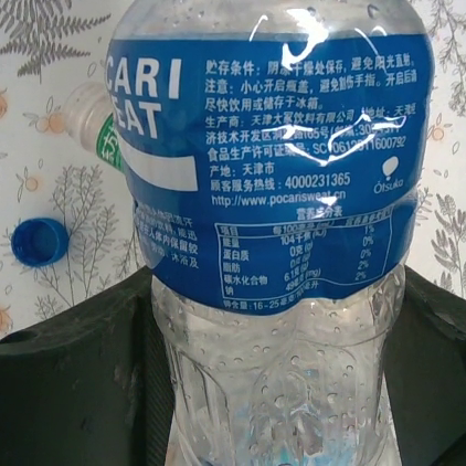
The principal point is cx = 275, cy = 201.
1. Provide the 3D position vector of the wider bottle in the camera's frame, axes x forward, y right, z up, in inches.
2.4, 0.0, 0.7
2. Determine the 3D coordinates of the blue label in the camera frame, defined as x forward, y right, z up, and express them in inches.
2.5, 0.0, 0.3
